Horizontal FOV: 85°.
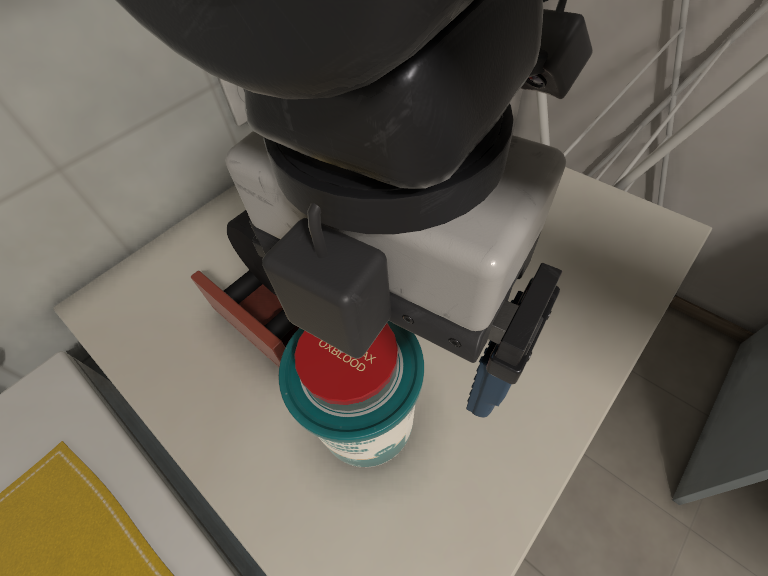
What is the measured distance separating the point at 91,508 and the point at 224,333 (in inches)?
7.96

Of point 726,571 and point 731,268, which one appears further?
point 731,268

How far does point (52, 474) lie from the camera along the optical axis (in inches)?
16.27

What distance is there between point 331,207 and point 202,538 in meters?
0.397

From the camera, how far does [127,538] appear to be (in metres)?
0.376

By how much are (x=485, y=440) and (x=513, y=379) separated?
28.3 centimetres

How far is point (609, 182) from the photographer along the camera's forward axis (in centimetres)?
130.5

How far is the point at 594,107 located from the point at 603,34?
0.620 ft

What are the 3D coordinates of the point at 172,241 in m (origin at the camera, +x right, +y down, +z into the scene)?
(-0.294, -0.065, 0.577)

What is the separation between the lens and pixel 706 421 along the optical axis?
1.215 meters

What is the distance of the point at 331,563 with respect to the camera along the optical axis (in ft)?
1.144

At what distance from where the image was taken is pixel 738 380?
118.6 centimetres

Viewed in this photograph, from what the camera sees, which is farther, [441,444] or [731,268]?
[731,268]

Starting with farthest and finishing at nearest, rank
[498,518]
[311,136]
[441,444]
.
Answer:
[441,444]
[498,518]
[311,136]

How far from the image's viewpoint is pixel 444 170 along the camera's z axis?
8.5cm

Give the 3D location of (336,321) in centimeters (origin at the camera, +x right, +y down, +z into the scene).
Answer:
(-1.4, 1.0, 12.0)

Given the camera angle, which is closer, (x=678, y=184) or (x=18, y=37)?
(x=18, y=37)

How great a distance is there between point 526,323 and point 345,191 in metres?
0.077

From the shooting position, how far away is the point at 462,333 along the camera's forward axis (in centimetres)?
13.0

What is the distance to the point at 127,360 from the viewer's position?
0.473 m

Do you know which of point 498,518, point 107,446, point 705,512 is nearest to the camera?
point 498,518

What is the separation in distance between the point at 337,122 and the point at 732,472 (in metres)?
1.219

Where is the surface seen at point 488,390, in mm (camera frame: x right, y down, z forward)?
(41, 41, 165)
